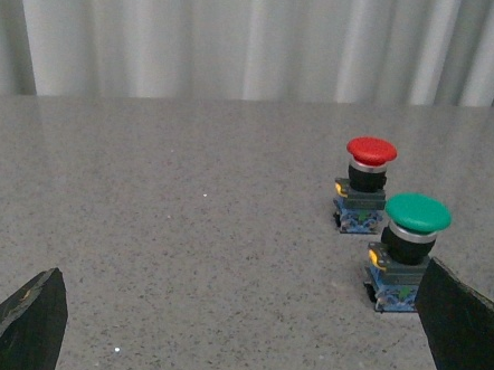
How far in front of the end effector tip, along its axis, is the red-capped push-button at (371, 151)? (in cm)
23.3 centimeters.

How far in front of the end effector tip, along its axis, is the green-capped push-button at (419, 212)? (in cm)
14.7 centimeters.

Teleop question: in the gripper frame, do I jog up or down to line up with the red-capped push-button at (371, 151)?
Down.

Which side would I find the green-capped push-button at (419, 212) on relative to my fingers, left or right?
Right.

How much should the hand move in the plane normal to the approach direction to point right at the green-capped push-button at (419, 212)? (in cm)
12.8 centimeters right / 8.3 centimeters down.

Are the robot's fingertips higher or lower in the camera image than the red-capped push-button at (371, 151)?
Lower.

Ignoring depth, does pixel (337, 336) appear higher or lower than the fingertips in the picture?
Lower.

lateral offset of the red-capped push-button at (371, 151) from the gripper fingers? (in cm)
12.8 centimeters right.

